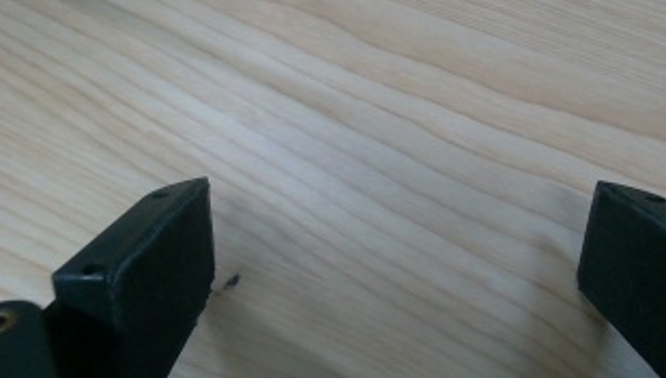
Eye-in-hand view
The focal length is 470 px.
Operator: What's the camera depth reading for pixel [41, 50]? Round it.
Robot: 15cm
Operator: Pixel [80, 215]: less than 5cm from camera?
Robot: no
Operator: Camera distance of pixel [278, 280]? Round it.
Robot: 11cm
